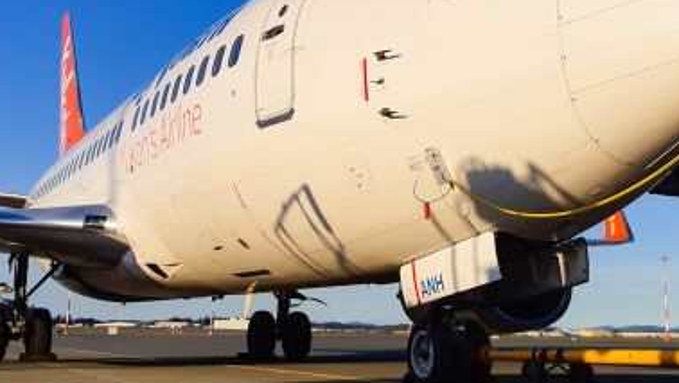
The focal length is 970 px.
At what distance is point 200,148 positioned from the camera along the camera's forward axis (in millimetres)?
9804

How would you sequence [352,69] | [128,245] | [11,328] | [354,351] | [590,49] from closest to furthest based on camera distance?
[590,49] → [352,69] → [128,245] → [11,328] → [354,351]

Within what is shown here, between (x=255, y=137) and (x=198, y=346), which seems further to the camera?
(x=198, y=346)

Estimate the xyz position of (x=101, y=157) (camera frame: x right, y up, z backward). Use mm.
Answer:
(-3540, 511, -14429)

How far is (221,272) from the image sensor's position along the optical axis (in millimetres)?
10658

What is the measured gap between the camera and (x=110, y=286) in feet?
46.0

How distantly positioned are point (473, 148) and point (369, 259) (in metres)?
1.87

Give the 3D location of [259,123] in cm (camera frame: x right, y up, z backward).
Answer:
(-71, 61, -860)

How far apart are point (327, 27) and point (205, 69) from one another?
267 cm

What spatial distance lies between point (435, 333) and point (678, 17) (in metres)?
3.34

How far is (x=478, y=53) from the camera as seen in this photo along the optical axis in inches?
258

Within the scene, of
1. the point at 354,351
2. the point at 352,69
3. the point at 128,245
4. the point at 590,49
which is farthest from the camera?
the point at 354,351

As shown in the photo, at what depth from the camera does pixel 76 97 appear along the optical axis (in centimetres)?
2572

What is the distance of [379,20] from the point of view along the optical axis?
744cm

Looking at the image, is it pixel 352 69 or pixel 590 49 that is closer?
pixel 590 49

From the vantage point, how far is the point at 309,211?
27.0 feet

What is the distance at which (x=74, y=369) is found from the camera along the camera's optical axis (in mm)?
12482

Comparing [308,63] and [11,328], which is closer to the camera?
[308,63]

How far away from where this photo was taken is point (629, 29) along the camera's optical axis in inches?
228

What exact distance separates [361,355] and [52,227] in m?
8.52

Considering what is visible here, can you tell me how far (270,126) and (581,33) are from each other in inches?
127

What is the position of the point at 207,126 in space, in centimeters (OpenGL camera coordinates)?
(-132, 65, -970)

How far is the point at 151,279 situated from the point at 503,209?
663 cm
